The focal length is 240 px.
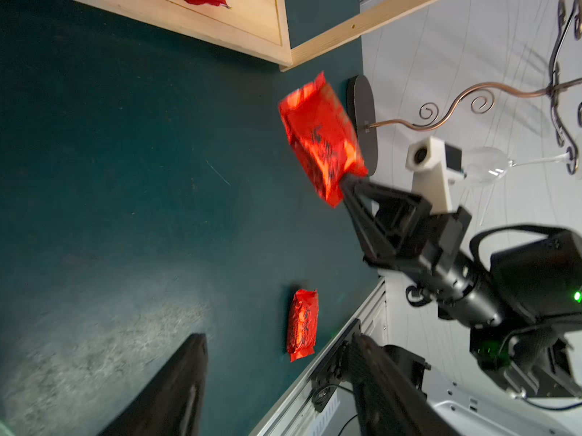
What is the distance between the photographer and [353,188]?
0.741 feet

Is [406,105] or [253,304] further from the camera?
[406,105]

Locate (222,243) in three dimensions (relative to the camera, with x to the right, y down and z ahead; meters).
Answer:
(-0.079, 0.027, 0.274)

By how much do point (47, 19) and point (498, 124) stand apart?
2.330 ft

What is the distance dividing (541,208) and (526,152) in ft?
0.367

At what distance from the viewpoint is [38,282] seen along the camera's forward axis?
157 mm

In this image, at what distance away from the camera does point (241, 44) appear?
26.2 centimetres

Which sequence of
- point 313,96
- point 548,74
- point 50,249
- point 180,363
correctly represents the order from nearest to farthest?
point 180,363 → point 50,249 → point 313,96 → point 548,74

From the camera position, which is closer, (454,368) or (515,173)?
(515,173)

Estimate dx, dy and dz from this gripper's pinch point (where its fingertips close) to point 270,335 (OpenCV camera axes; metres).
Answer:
(-0.025, 0.103, 0.244)

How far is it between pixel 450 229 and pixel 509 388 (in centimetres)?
15.5

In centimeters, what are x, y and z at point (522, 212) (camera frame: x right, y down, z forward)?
(48.8, -1.2, 53.8)

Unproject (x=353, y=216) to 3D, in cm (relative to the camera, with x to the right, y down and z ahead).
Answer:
(5.8, -0.1, 23.4)

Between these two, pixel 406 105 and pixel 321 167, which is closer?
pixel 321 167

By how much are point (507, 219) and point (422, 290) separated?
479 mm

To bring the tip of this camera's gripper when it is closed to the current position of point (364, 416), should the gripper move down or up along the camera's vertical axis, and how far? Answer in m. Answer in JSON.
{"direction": "down", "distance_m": 0.019}

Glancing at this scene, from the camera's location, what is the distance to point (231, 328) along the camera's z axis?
28.6 cm

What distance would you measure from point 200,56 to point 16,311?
252 millimetres

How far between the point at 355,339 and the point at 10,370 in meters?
0.213

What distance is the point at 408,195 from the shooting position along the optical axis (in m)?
0.235

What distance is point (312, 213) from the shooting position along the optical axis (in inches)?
16.63

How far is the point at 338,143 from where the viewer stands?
21.4 cm

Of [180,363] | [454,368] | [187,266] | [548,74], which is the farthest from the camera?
[454,368]

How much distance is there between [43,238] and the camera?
0.159 metres

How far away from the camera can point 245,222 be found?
0.302 m

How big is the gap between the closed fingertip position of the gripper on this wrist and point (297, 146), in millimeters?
160

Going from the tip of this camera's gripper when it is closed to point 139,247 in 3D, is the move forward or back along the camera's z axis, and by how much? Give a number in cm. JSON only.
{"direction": "forward", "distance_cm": 11.0}
